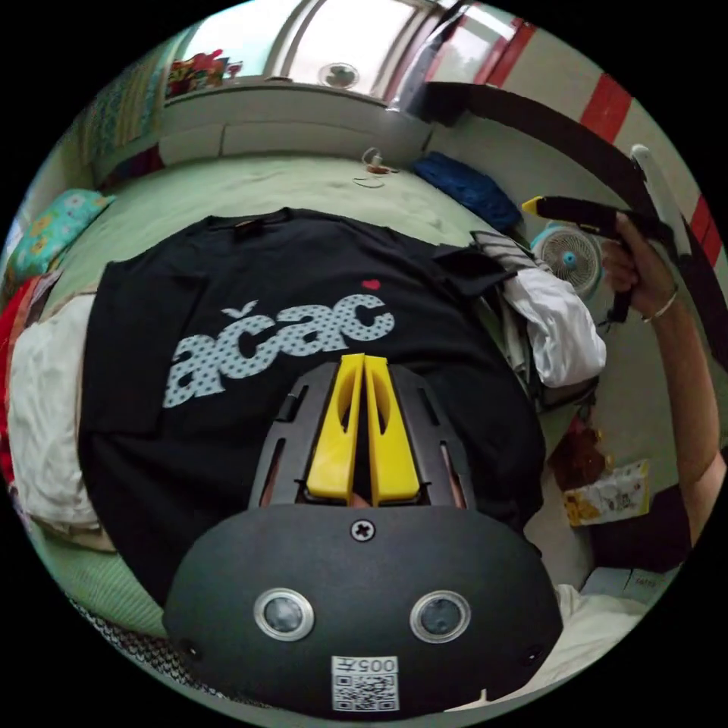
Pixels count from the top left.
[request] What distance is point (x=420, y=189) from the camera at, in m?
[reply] 1.034
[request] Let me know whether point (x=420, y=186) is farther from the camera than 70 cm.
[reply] Yep.
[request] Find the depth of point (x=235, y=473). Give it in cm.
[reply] 21.8
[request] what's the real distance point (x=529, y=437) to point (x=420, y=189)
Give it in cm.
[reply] 144.6
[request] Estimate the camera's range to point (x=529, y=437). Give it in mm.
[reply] 340
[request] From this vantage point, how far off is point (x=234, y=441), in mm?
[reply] 235
